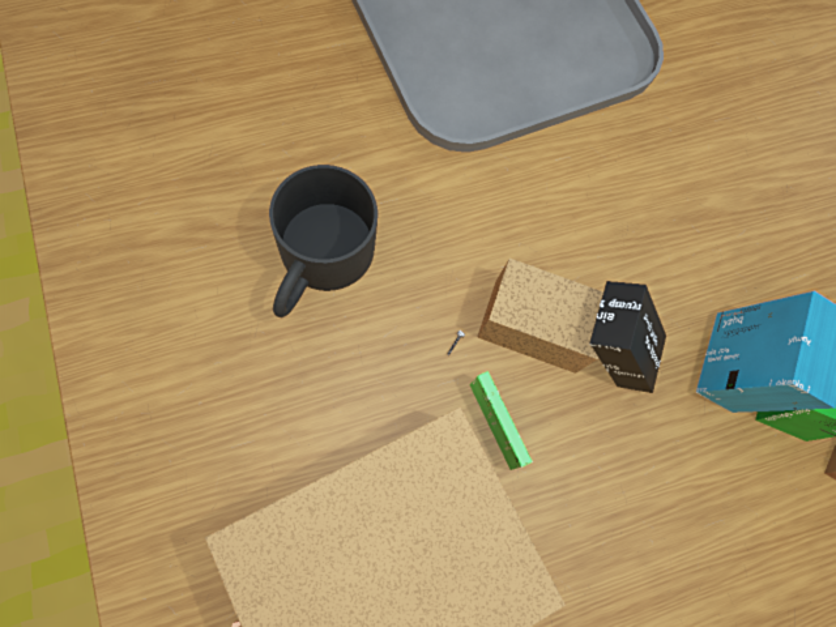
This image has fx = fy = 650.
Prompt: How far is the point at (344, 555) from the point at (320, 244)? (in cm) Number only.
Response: 25.8

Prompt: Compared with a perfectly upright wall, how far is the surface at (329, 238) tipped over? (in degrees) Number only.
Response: 90

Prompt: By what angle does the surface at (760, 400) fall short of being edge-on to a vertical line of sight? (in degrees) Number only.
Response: 0

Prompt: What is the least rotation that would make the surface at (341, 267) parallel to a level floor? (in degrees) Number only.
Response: 90

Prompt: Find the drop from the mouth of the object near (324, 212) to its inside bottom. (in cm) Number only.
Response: 6.2

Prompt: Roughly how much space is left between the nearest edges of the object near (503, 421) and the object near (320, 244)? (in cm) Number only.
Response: 12.9

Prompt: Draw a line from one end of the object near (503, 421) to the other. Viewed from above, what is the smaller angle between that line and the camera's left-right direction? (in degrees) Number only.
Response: 65

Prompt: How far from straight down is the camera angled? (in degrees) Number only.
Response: 18

